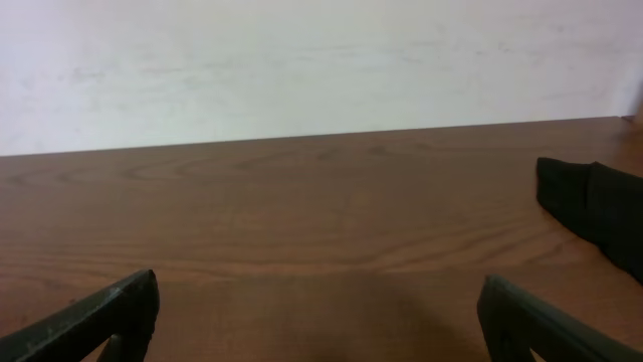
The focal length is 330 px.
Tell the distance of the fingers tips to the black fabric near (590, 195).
About 445 millimetres straight-line.
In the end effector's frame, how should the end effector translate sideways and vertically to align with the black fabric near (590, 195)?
Go 328 millimetres right and 109 millimetres down.
